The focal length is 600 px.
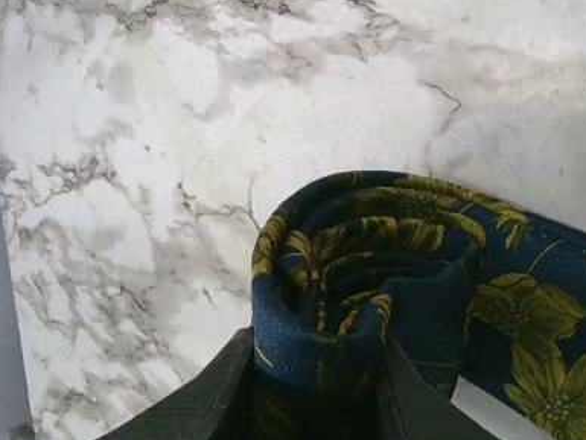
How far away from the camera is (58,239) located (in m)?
0.414

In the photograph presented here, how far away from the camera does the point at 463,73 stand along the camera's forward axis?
18.3cm

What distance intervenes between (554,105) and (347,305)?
0.080 metres

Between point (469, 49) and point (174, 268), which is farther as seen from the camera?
point (174, 268)

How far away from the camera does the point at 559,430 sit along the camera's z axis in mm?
166

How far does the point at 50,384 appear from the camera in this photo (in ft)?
1.527

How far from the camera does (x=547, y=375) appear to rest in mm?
166

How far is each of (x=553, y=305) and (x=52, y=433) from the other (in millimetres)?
438

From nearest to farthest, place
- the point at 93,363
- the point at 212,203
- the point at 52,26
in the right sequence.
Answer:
the point at 212,203
the point at 52,26
the point at 93,363

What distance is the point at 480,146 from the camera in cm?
18.2

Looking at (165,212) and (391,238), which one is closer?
(391,238)

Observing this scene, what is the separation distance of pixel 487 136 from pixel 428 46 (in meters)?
0.035

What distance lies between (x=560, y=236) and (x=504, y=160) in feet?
0.096

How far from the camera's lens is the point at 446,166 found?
19.1cm

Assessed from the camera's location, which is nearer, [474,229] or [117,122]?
[474,229]

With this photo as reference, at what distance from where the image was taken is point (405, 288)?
0.490ft

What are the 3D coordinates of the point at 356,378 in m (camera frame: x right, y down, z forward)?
(0.012, 0.029, 0.106)

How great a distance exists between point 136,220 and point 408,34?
0.197 meters

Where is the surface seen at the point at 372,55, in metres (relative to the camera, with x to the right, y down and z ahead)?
(0.027, -0.056, 0.208)

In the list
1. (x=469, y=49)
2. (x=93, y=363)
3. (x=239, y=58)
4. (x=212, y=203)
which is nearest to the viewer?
(x=469, y=49)

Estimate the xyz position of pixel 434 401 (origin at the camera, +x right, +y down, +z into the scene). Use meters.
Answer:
(0.023, 0.030, 0.095)

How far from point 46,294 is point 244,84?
26.8 centimetres

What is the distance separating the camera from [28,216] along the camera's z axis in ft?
1.465
